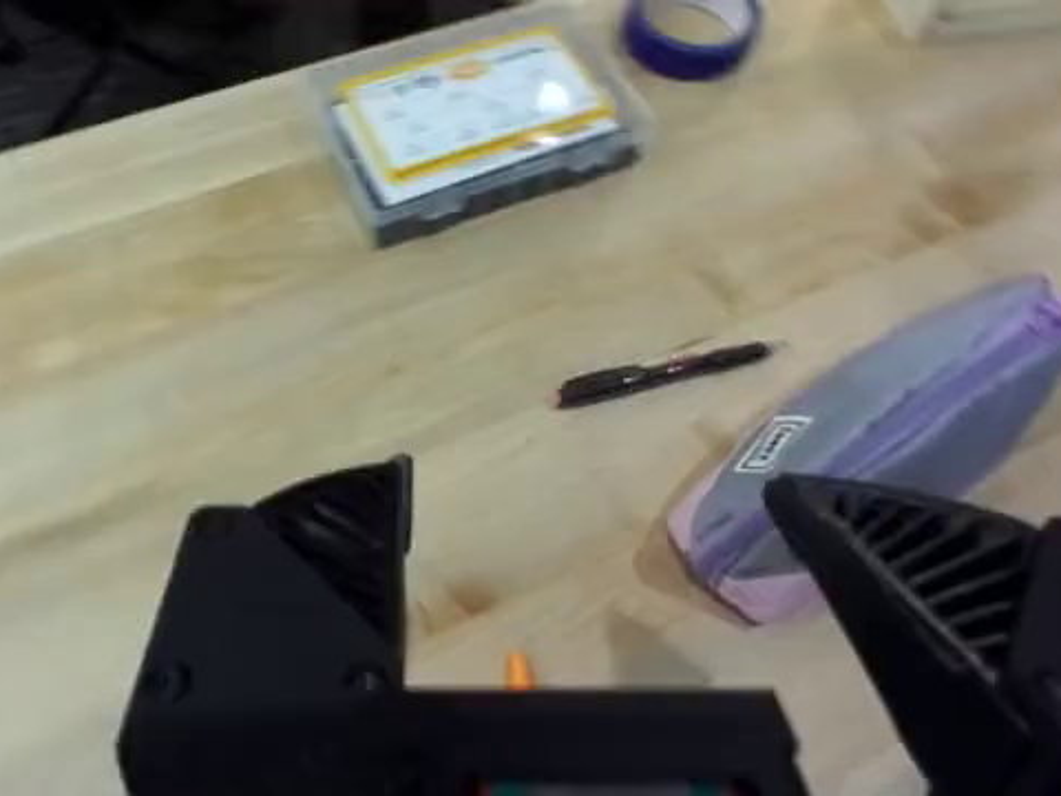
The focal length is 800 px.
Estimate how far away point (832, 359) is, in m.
0.461
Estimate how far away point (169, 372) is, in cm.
45.6
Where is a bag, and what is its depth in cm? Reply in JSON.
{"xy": [907, 432], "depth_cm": 34.1}
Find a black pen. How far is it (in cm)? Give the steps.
Pixel: (664, 370)
Edges: (556, 397), (766, 344)
Apparent span = √((766 - 556)² + (397 - 344)²) = 217 px
Physical span ≈ 12.6 cm
Depth = focal length × physical span / apparent span = 800 × 12.6 / 217 = 46.5 cm
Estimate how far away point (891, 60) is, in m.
0.563
